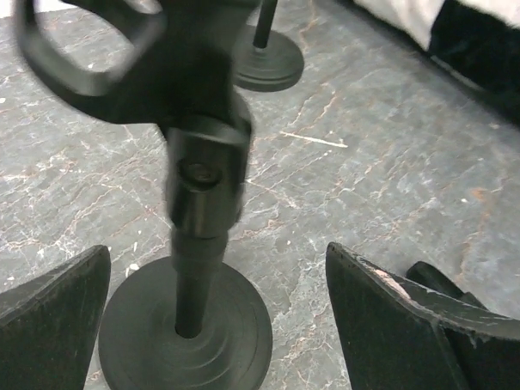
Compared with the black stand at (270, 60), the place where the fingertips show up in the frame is lower.
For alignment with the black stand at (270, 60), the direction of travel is right.
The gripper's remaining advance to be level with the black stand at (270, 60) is 307 mm.
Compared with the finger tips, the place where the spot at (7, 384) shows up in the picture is lower.
